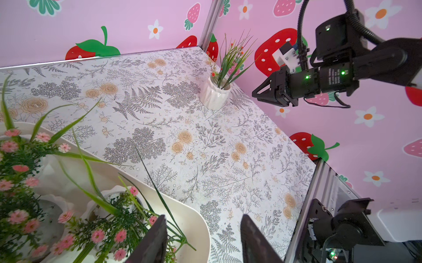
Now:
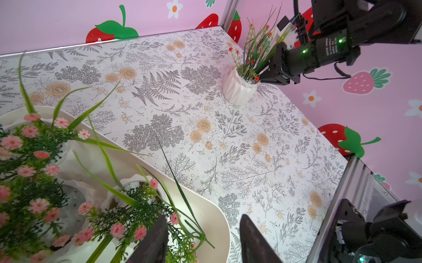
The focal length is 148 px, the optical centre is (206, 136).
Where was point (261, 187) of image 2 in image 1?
[241, 192]
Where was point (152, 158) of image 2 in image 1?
[134, 170]
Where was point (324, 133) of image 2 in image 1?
[294, 140]
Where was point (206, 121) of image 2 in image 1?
[187, 133]
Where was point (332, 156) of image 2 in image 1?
[302, 161]
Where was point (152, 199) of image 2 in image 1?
[133, 207]
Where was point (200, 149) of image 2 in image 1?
[181, 160]
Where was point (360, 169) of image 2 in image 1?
[326, 172]
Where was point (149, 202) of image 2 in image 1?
[130, 211]
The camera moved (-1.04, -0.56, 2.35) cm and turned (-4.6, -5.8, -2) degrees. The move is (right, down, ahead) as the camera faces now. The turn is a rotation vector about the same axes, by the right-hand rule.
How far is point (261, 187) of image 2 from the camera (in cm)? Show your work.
Same point in image 1: (241, 192)
Lens distortion: small
Without the rotation = (241, 192) rotated by (4.6, 5.8, 2) degrees = (254, 182)
Disparity in x = 254 - 261 = -7 px, too small to triangulate
Estimated depth: about 35.8 cm
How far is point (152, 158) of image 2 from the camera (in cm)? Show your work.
Same point in image 1: (134, 170)
Lens distortion: small
Without the rotation = (134, 170) rotated by (4.6, 5.8, 2) degrees = (152, 154)
Disparity in y = 154 - 158 = -4 px, too small to triangulate
Estimated depth: about 31.0 cm
